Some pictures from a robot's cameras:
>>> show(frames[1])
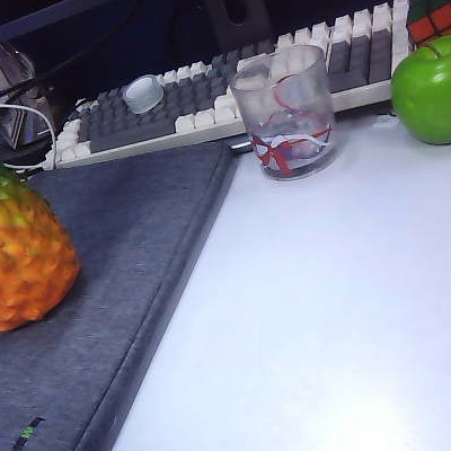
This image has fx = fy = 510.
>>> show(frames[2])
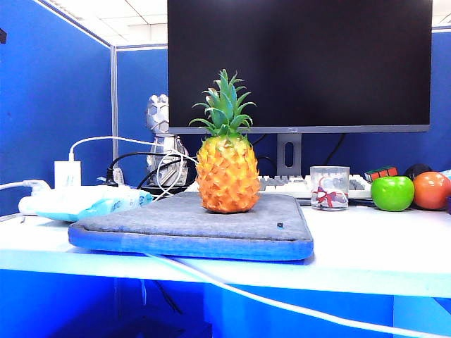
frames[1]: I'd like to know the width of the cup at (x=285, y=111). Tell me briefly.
Approximately 7.2 cm.
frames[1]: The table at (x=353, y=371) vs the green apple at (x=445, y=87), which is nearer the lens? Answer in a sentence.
That's the table.
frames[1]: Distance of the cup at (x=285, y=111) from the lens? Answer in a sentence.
The camera is 41.7 cm from the cup at (x=285, y=111).
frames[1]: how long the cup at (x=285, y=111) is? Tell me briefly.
Around 11.4 cm long.
